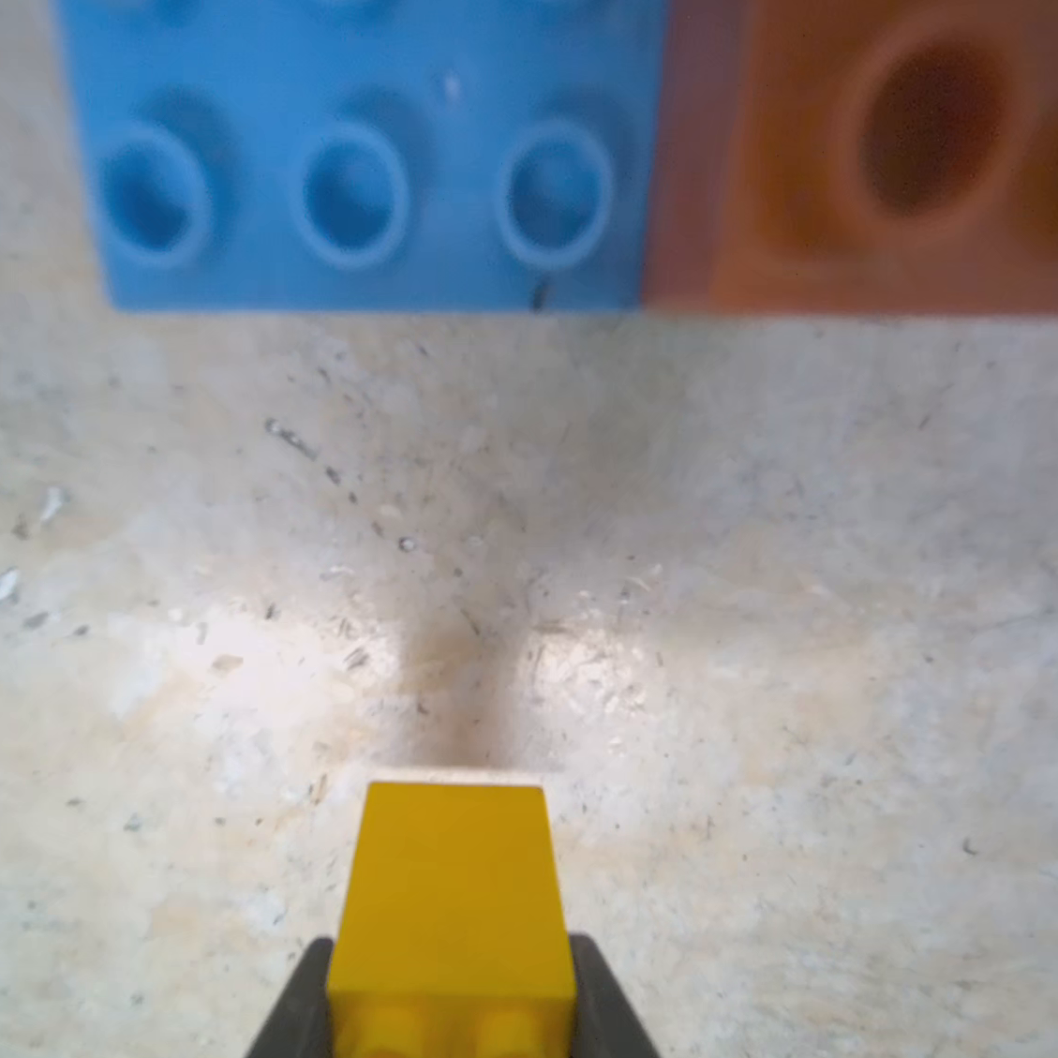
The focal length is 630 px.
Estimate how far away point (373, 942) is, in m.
0.082
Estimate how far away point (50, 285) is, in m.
0.110
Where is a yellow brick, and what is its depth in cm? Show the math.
Position in the image: (452, 966)
Endpoints: (335, 950), (568, 950)
Size in the image = 568 - 335 = 233 px
Actual size ≈ 3.0 cm
Depth = focal length · actual size / size in the image = 630 · 3.0 / 233 = 8.1 cm
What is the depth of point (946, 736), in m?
0.140
